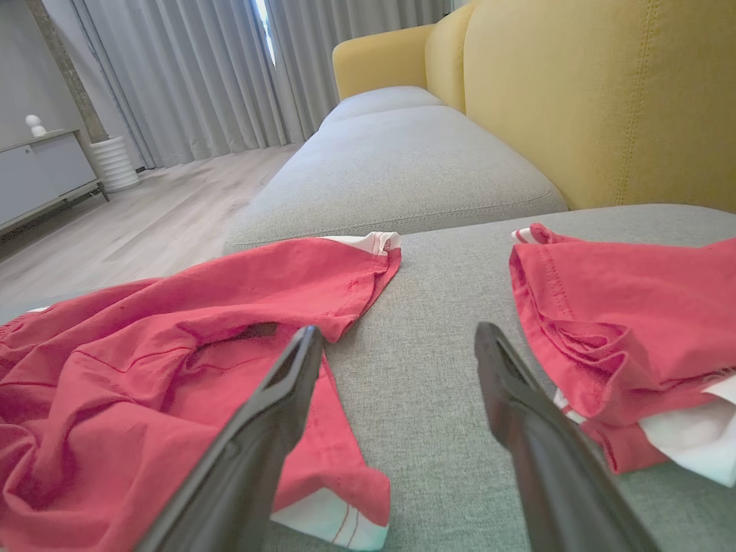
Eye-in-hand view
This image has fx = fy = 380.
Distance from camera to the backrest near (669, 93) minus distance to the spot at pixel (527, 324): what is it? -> 0.217 meters
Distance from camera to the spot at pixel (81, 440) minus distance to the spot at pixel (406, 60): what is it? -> -2.276 meters
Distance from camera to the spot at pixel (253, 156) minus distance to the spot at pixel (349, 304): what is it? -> 2.997 meters
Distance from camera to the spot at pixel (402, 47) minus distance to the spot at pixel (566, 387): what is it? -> 2.262 meters
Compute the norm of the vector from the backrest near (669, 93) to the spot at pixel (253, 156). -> 3.204 meters
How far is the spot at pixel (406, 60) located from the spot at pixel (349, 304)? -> 2.586 meters
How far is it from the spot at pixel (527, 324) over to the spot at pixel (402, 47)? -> 2.642 meters
